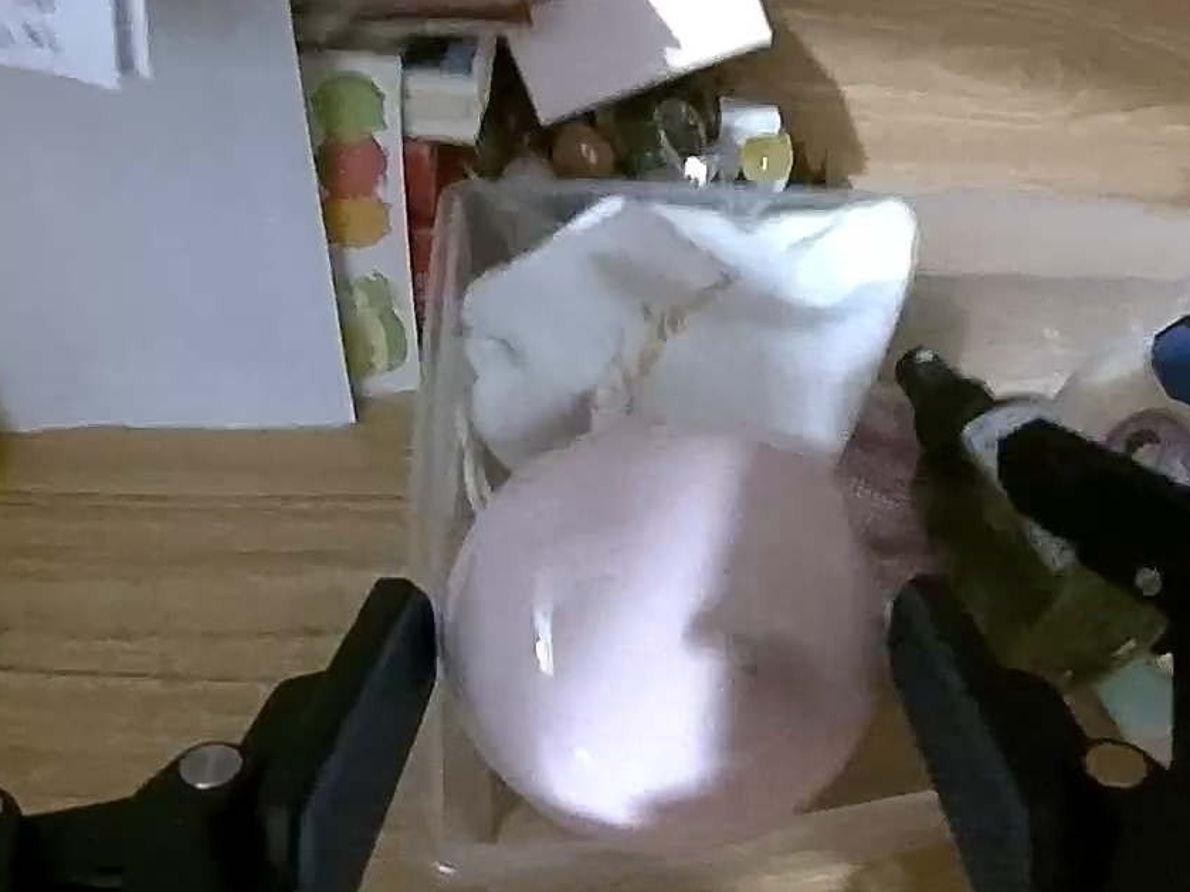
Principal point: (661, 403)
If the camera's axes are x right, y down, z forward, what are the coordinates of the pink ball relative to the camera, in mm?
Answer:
(0, 27, 86)
